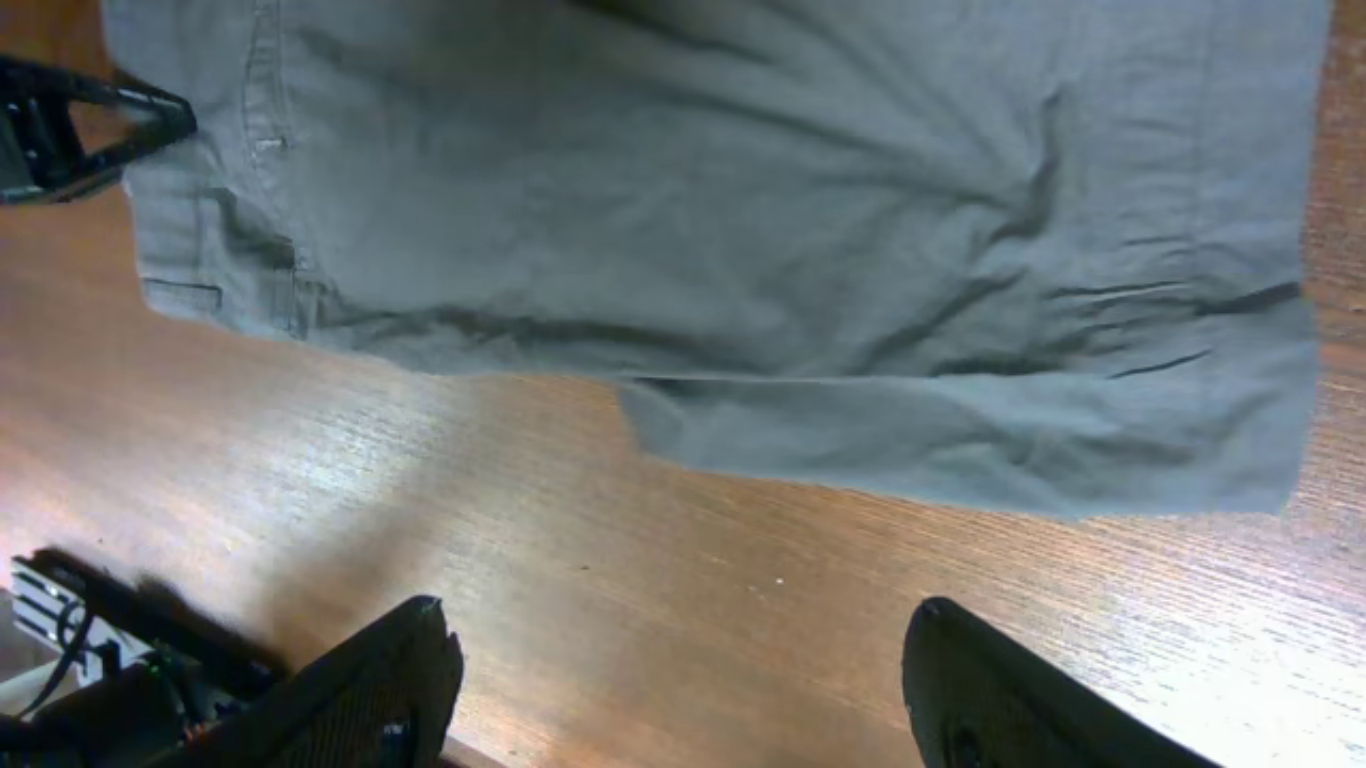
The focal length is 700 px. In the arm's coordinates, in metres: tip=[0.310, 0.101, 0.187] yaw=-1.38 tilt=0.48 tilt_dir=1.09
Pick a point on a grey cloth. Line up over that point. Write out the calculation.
Grey cloth: at (899, 225)
Going straight down, the gripper lands at: (865, 409)
Error right in the picture ≈ 0.010 m
Error up in the picture ≈ 0.070 m
Picture right, in the arm's axes = (cos(yaw), sin(yaw)) = (cos(-1.38), sin(-1.38)) = (0.190, -0.982)
Picture up, in the arm's axes = (-sin(yaw), cos(yaw)) = (0.982, 0.190)
Move = error right × picture right + error up × picture up = 0.010 × (0.190, -0.982) + 0.070 × (0.982, 0.190) = (0.071, 0.003) m
Goal = tip + move = (0.310, 0.101) + (0.071, 0.003) = (0.381, 0.104) m
Length of the move = √(0.071² + 0.003²) = 0.071 m
Lined up before the move (within 0.02 m)? 0.071 ≥ 0.02, so no
